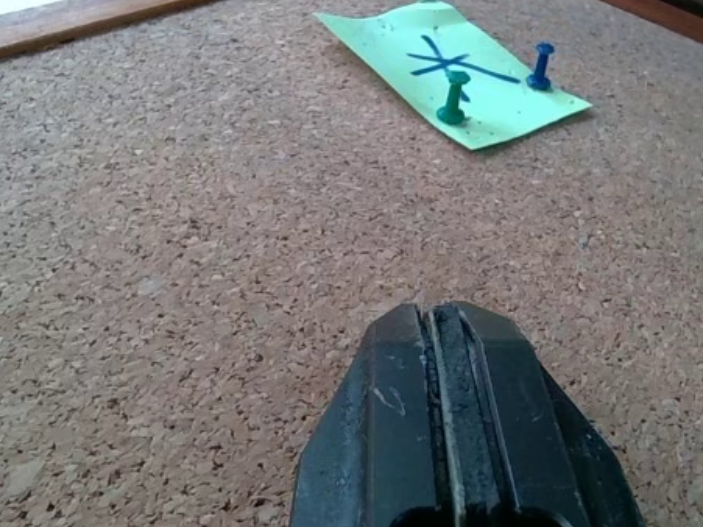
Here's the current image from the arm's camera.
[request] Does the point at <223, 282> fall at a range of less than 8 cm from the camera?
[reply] No
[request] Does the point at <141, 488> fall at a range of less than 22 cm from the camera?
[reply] Yes
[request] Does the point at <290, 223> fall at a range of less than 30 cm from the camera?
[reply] Yes
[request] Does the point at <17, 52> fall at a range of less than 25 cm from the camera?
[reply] Yes
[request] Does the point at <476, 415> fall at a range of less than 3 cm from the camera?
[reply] No
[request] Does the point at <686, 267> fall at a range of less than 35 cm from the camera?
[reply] Yes
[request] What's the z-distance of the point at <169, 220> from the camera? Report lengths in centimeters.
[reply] Roughly 13.2 cm
